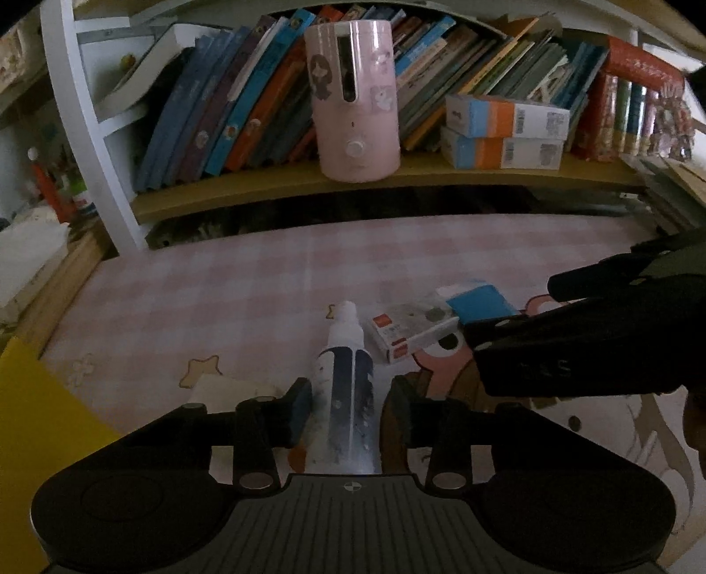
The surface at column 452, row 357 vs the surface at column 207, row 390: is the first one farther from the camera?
yes
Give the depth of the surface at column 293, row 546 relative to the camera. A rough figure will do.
4 cm
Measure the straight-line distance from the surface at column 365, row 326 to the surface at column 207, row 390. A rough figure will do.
11 cm
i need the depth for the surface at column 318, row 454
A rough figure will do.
12 cm
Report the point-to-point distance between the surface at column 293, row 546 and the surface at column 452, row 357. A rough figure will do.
18 cm
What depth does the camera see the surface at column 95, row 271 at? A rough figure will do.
33 cm
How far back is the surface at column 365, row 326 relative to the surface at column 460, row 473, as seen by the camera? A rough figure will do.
17 cm
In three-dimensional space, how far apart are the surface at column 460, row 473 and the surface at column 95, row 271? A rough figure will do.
46 cm
